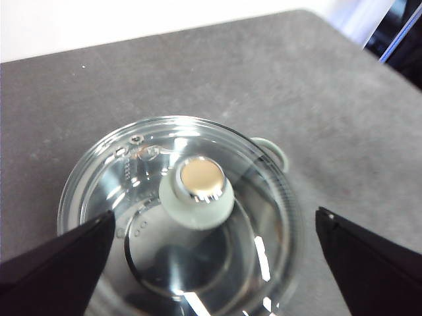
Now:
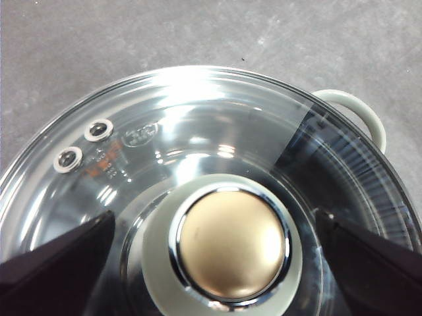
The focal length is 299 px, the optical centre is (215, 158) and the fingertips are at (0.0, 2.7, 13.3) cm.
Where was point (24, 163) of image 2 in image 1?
[94, 152]
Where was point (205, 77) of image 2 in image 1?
[191, 123]
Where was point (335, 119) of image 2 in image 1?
[259, 151]
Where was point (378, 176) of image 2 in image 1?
[281, 183]
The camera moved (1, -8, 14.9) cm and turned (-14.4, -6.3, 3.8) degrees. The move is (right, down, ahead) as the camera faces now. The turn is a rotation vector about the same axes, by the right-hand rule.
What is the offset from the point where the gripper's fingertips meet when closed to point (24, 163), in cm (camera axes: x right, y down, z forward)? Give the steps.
In image 1: (94, 152)
Lens distortion: small
With the camera's turn undone = (94, 152) rotated by (14.4, 6.3, -3.8) degrees = (125, 84)
Shift in x = 125 - 24 = 101 px
Pixels from centre = 125 - 215 = -90 px
Depth = (focal length * move right - pixels from centre * move ahead) / shift = (299 * 1 - (-90) * 14.9) / 101 = (299 - (-1341)) / 101 = 1640 / 101 = 16.2 cm
Right of the camera = (x - centre x) * depth / focal length = (24 - 215) * 16.2 / 299 = -10.3 cm
Down from the camera = (y - centre y) * depth / focal length = (163 - 158) * 16.2 / 299 = 0.3 cm
Offset = (right, down, depth) - fingertips = (-10.3, 0.3, 16.2) - (0.0, 2.7, 13.3) = (-10.3, -2.4, 2.9) cm
Would the fingertips close on that exact spot? no
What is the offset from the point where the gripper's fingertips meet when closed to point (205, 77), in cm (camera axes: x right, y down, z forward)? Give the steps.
In image 1: (191, 123)
Lens distortion: small
With the camera's turn undone = (191, 123) rotated by (14.4, 6.3, -3.8) degrees = (219, 44)
Shift in y = 44 - 77 = -33 px
Pixels from centre = 44 - 158 = -114 px
Depth = (focal length * move down - pixels from centre * move ahead) / shift = (299 * (-8) - (-114) * 14.9) / (-33) = (-2392 - (-1698.6)) / (-33) = -693.4 / (-33) = 21.0 cm
Right of the camera = (x - centre x) * depth / focal length = (205 - 215) * 21.0 / 299 = -0.7 cm
Down from the camera = (y - centre y) * depth / focal length = (77 - 158) * 21.0 / 299 = -5.7 cm
Offset = (right, down, depth) - fingertips = (-0.7, -5.7, 21.0) - (0.0, 2.7, 13.3) = (-0.7, -8.4, 7.7) cm
Would the fingertips close on that exact spot? no
